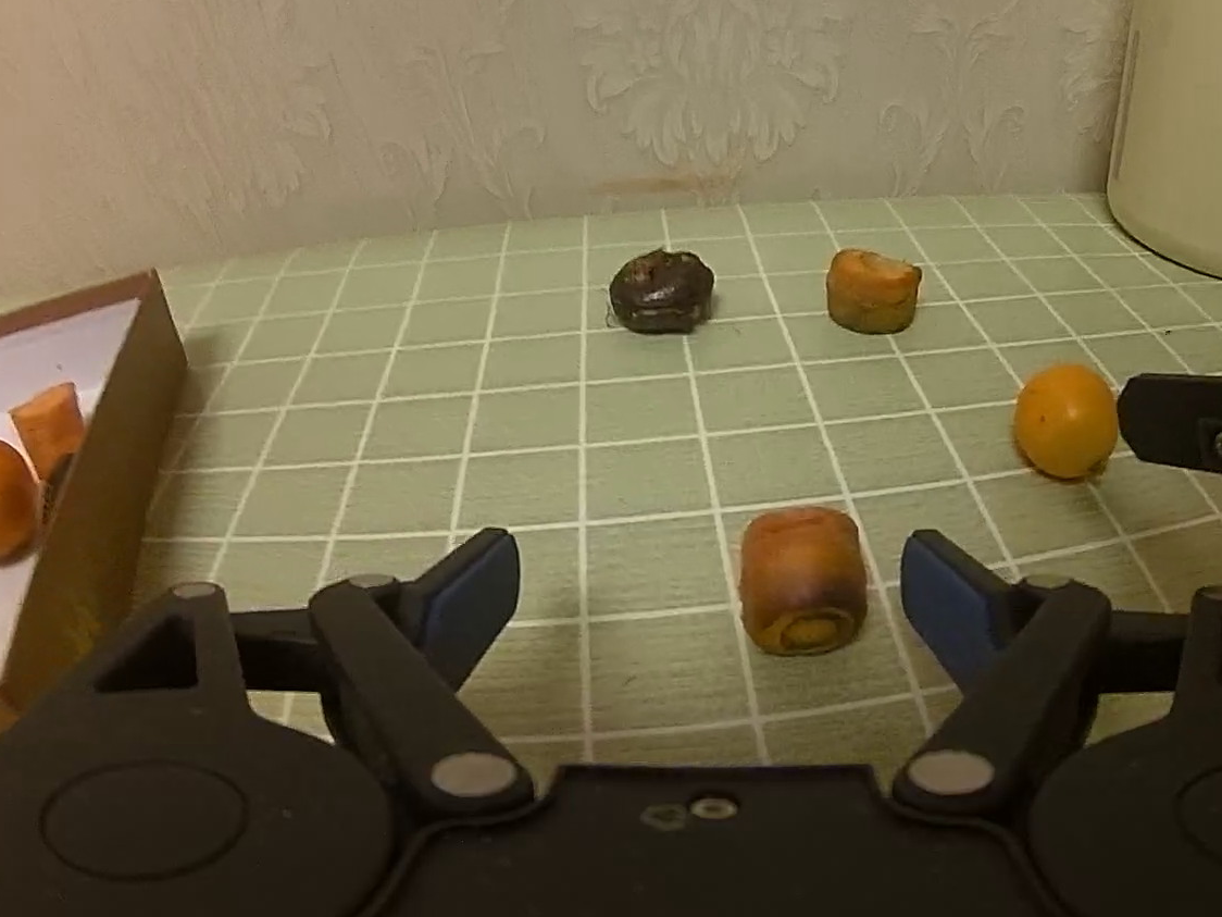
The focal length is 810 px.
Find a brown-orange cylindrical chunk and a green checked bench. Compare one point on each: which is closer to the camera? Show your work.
Brown-orange cylindrical chunk: at (801, 579), depth ≈ 17.1 cm
Green checked bench: at (540, 441), depth ≈ 25.5 cm
Comparison: 17.1 < 25.5
Closer: brown-orange cylindrical chunk
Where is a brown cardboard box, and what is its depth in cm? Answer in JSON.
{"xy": [100, 473], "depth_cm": 18.5}
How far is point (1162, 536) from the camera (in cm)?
20.9
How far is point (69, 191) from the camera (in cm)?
35.9
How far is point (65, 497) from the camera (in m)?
0.158
